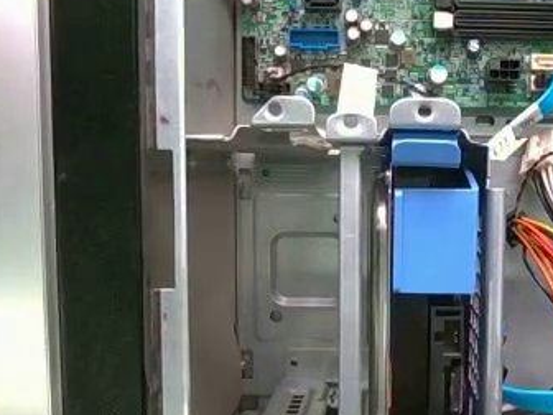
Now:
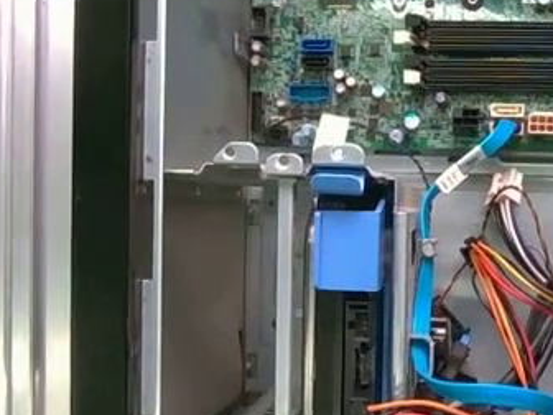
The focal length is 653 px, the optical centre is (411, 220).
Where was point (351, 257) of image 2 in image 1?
[441, 249]
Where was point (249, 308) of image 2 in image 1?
[241, 298]
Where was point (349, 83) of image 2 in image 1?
[364, 27]
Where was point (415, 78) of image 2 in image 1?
[448, 22]
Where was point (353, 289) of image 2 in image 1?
[445, 291]
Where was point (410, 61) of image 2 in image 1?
[439, 2]
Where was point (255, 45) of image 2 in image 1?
out of view
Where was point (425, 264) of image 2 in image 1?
hidden
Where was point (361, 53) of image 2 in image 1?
out of view
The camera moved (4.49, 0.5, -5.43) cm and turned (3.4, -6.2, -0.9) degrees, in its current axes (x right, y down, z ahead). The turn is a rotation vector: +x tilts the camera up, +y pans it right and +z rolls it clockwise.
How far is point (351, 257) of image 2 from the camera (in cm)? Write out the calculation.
In image 1: (441, 249)
Lens distortion: small
With the camera's turn undone = (441, 249) rotated by (-3.4, 6.2, 0.9) degrees = (512, 290)
Disparity in x = 512 - 351 = 161 px
Pixels from centre = 512 - 411 = 101 px
Depth = (focal length * move right - pixels from centre * move ahead) / disparity = (653 * 4.49 - 101 * (-5.43)) / 161 = (2931.97 - (-548.43)) / 161 = 3480.4 / 161 = 21.6 cm
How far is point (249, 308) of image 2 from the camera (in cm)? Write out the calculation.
In image 1: (241, 298)
Lens distortion: small
With the camera's turn undone = (241, 298) rotated by (-3.4, 6.2, 0.9) degrees = (312, 333)
Disparity in x = 312 - 249 = 63 px
Pixels from centre = 312 - 411 = -99 px
Depth = (focal length * move right - pixels from centre * move ahead) / disparity = (653 * 4.49 - (-99) * (-5.43)) / 63 = (2931.97 - 537.57) / 63 = 2394.4 / 63 = 38.0 cm
